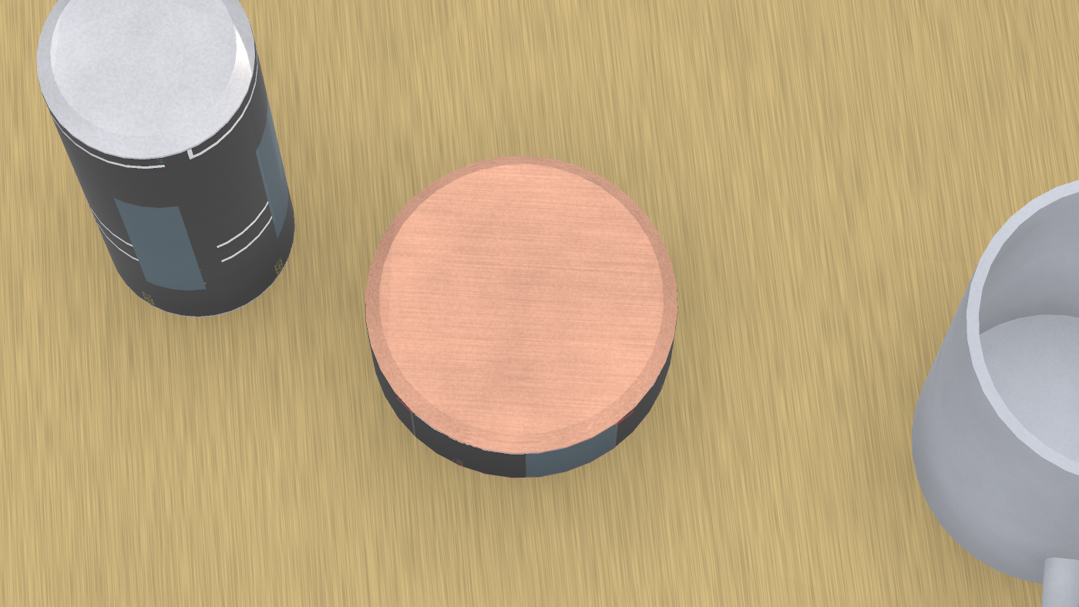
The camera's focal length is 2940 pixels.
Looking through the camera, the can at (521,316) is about 794 mm away.
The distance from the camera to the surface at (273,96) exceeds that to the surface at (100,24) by 138 mm.
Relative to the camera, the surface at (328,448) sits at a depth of 818 mm.
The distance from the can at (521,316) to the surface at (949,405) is 120 mm.
